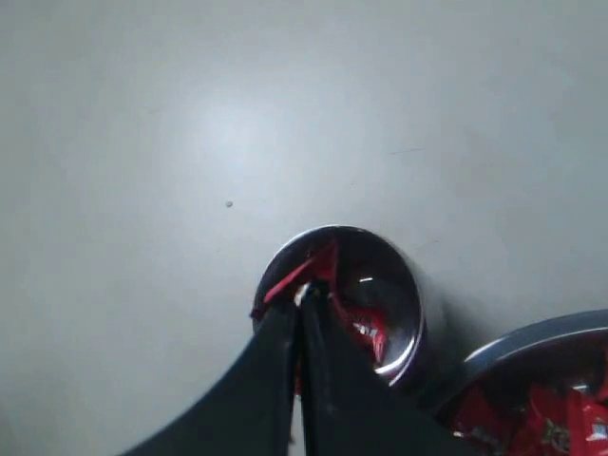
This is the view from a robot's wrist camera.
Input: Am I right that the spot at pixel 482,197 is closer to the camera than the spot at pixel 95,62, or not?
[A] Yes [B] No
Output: A
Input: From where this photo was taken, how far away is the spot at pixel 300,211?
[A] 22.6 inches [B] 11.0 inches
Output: B
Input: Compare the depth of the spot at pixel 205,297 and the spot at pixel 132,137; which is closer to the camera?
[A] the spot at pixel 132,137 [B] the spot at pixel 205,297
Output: B
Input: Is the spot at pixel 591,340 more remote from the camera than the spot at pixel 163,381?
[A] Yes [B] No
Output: B
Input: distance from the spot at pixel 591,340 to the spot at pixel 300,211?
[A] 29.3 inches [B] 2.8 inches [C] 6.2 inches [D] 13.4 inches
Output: C
